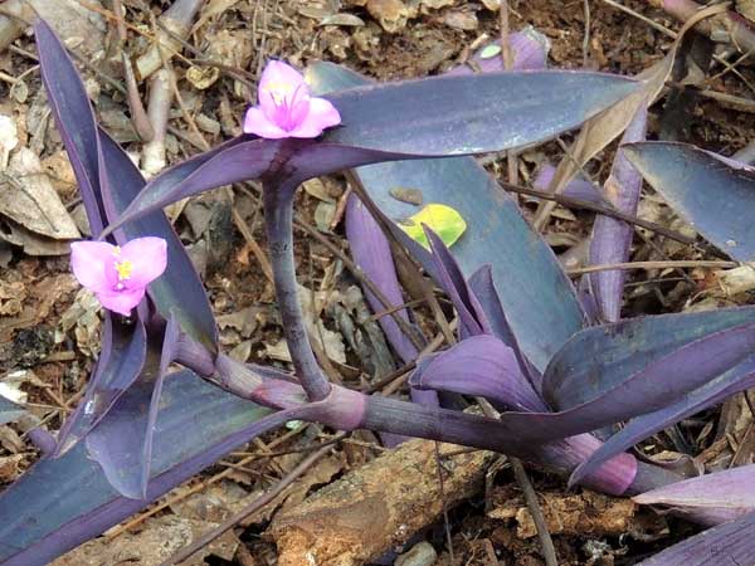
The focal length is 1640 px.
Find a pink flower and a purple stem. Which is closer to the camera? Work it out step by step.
Pink flower: pixel (118, 269), depth ≈ 39.0 cm
Purple stem: pixel (418, 420), depth ≈ 49.0 cm
Compare the depths: 39.0 < 49.0
Answer: pink flower
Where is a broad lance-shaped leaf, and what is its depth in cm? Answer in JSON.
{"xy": [408, 127], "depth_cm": 38.9}
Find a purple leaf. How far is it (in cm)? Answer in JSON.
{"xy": [118, 174], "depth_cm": 45.4}
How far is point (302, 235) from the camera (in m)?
0.658
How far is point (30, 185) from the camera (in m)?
0.627
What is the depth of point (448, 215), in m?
0.566
